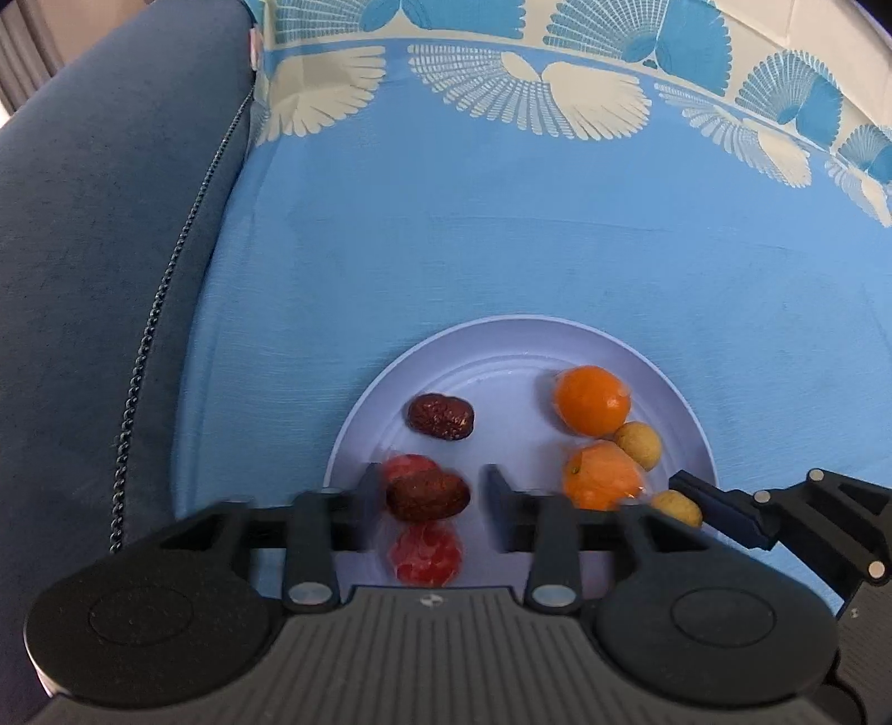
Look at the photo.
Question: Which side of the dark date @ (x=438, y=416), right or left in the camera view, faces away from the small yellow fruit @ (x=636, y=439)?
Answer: left

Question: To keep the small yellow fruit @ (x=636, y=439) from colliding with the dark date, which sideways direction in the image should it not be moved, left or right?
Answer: left

